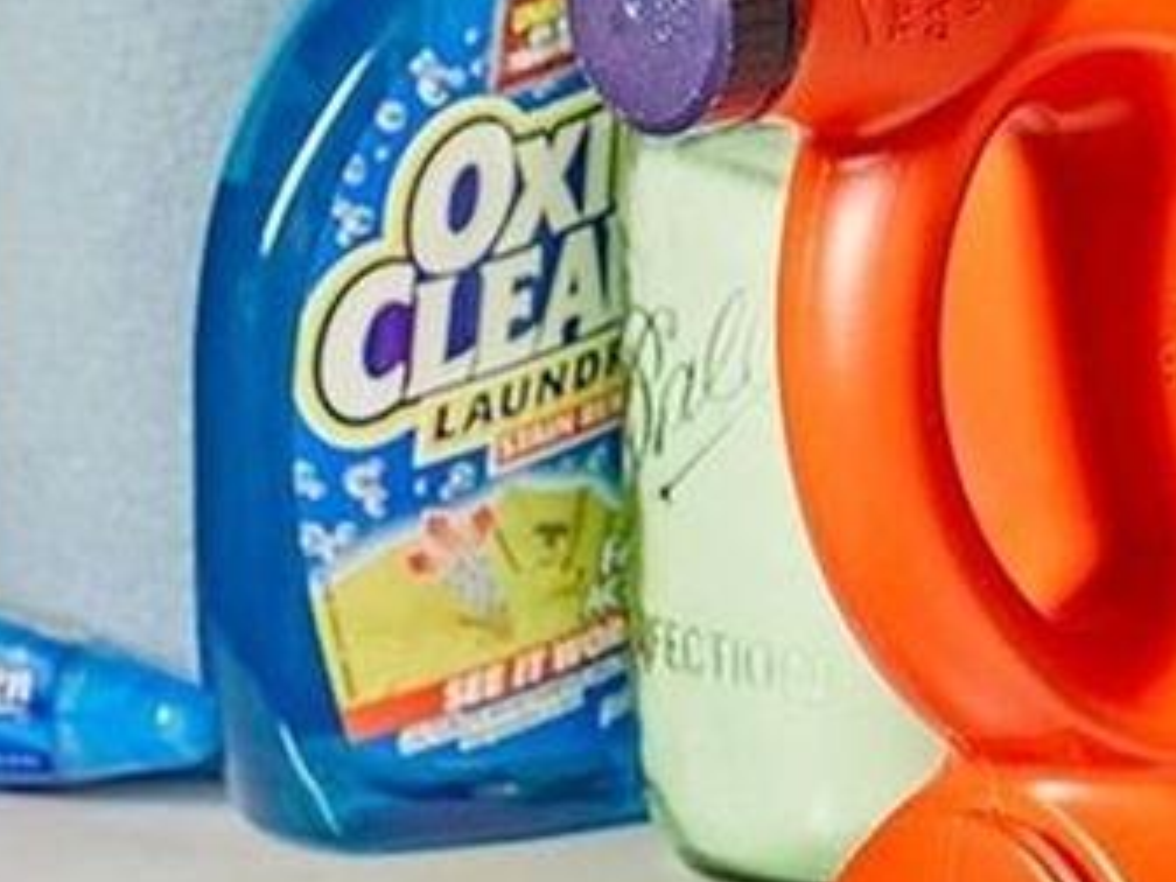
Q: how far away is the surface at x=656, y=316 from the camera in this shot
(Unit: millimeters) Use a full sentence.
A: From the lens, the surface at x=656, y=316 is about 1673 mm away.
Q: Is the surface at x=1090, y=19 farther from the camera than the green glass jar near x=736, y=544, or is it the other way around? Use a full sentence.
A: Looking at the surface at x=1090, y=19 and the green glass jar near x=736, y=544, the one further back is the green glass jar near x=736, y=544.
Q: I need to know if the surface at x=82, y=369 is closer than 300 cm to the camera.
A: Yes
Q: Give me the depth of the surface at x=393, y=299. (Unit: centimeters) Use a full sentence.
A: The surface at x=393, y=299 is at a depth of 169.9 cm.
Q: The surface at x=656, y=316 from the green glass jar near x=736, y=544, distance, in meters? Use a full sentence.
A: distance from the surface at x=656, y=316 to the green glass jar near x=736, y=544 is roughly 0.051 m
